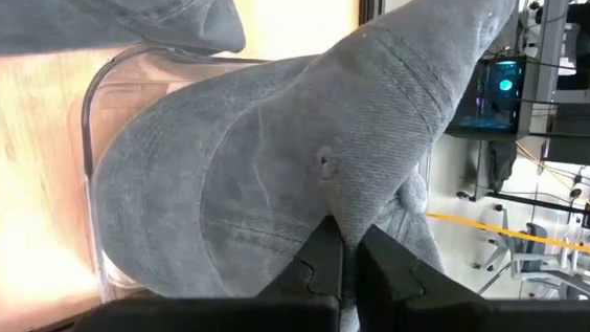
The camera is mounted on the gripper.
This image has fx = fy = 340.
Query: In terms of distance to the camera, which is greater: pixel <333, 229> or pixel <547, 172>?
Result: Pixel <547, 172>.
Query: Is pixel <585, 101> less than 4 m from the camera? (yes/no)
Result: Yes.
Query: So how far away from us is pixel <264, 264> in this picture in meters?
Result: 0.11 m.
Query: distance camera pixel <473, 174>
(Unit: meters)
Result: 3.12 m.
